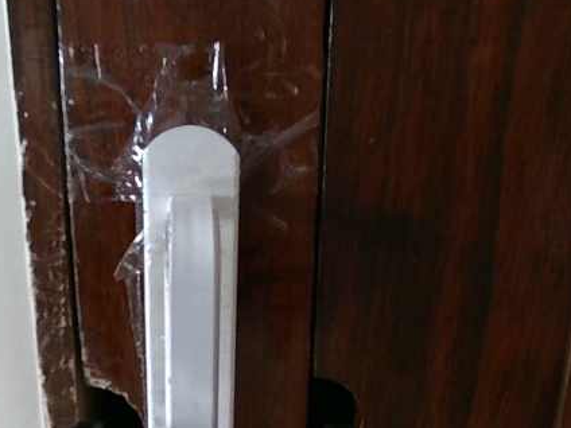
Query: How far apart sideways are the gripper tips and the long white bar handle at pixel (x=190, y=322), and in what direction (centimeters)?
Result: Best guess: 0.5cm to the left.
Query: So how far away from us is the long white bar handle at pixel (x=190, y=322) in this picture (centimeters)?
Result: Its depth is about 16.3cm.
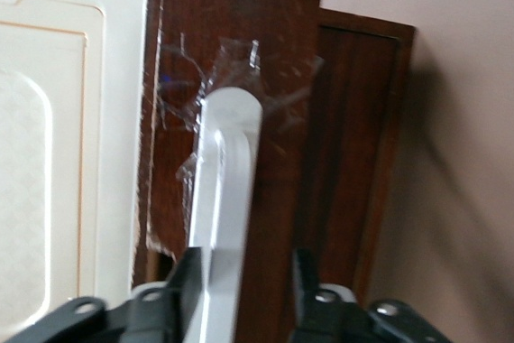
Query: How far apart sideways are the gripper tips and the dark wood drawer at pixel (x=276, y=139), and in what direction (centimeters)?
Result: Best guess: 1.7cm to the right.
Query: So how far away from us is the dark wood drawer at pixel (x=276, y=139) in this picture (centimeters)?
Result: Its depth is about 21.5cm.
